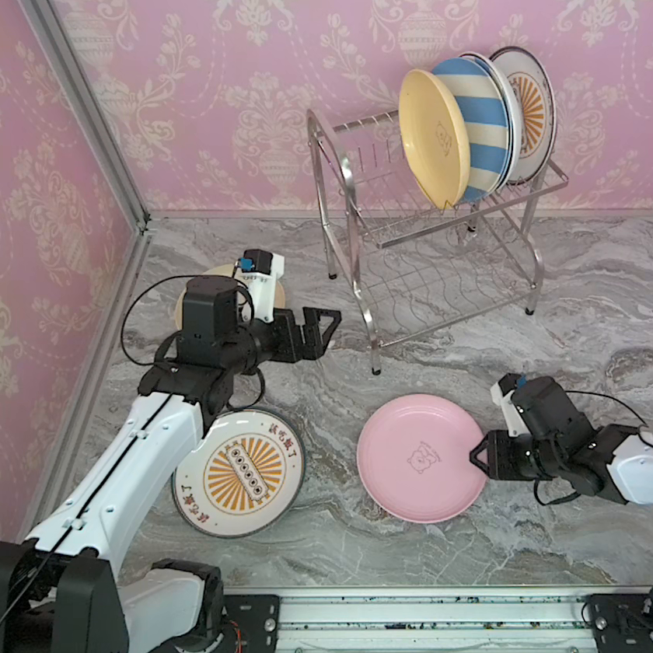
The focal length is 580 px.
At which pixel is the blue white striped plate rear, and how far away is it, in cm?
(490, 132), 79.0 cm
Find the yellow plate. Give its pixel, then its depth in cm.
(434, 146), 86.0 cm
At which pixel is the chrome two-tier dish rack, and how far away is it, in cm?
(413, 268), 107.6 cm
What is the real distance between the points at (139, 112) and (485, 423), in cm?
84.0
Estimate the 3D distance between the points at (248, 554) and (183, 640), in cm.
14.0
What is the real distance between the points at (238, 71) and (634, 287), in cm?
84.0
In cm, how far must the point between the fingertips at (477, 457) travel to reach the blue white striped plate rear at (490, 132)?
48.7
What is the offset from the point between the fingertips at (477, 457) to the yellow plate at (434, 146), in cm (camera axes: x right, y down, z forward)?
-6.8, -47.3, -2.9
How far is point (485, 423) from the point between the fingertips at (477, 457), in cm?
6.9
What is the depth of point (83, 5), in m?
0.92
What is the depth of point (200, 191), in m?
1.24
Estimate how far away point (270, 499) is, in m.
0.85
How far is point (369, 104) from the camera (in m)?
1.06
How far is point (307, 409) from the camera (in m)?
0.96
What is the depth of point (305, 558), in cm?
81.4
